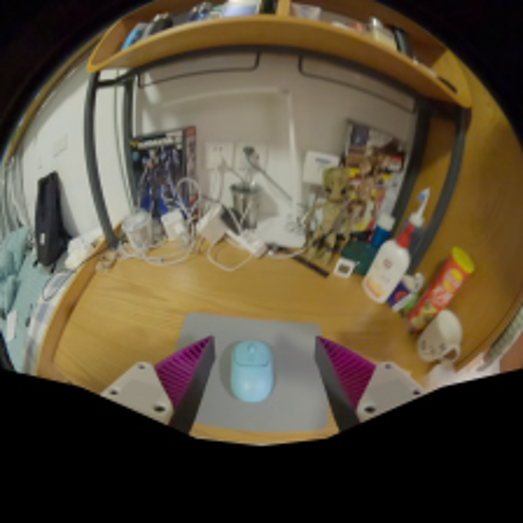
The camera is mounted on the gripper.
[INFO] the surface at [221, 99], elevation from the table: 386 millimeters
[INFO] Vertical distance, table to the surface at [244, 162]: 192 millimeters
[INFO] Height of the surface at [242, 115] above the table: 333 millimeters
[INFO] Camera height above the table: 342 millimeters
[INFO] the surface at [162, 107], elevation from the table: 386 millimeters
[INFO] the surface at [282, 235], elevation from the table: 18 millimeters
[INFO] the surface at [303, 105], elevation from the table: 380 millimeters
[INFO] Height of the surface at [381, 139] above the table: 337 millimeters
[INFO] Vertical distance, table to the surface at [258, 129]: 292 millimeters
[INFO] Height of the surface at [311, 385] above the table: 0 millimeters
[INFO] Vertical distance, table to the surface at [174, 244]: 0 millimeters
